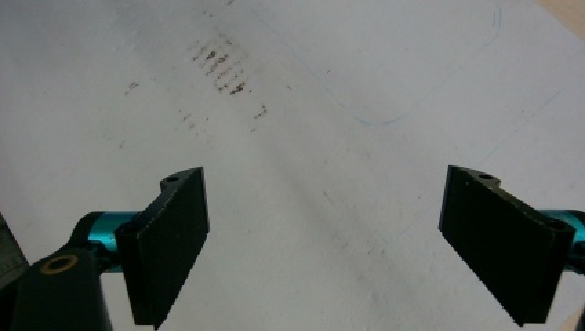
**Question:** Can you tell how far the spot at pixel [493, 305] is from the camera?
**Answer:** The camera is 0.227 meters from the spot at pixel [493, 305].

**Question:** The spot at pixel [493, 305] to the white sheet at [331, 207], how far?
**Answer:** roughly 0.142 meters

**Question:** Where along the depth axis is the white sheet at [331, 207], counting from the camera?
**Answer:** Its depth is about 0.250 meters.

**Question:** How far from the camera would you say the brown smudges at [221, 65] is?
**Answer:** Around 0.285 meters.

**Question:** ok so the spot at pixel [523, 262] and the spot at pixel [155, 174], which one is further away from the camera in this shot
**Answer:** Probably the spot at pixel [155, 174].

**Question:** Camera-to-spot at pixel [61, 210] range?
**Answer:** Depth: 0.267 meters.

**Question:** How far away does the spot at pixel [101, 39] sit from the point where this was shot?
**Answer:** Around 0.301 meters.

**Question:** How far away from the viewer does the spot at pixel [449, 72] sit?
**Answer:** 0.267 meters from the camera.

